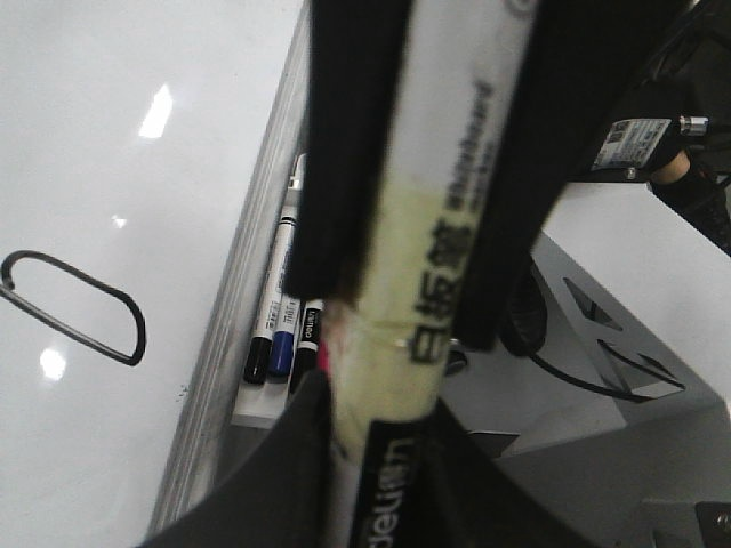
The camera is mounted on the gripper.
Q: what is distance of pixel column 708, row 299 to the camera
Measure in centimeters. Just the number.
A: 41.5
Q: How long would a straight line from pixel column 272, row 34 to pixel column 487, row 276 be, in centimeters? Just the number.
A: 28.4
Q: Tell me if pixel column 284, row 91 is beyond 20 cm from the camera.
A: yes
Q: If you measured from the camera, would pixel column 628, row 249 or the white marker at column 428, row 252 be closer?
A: white marker at column 428, row 252
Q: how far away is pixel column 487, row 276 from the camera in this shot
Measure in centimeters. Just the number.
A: 9.4
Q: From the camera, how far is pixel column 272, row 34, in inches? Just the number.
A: 13.1
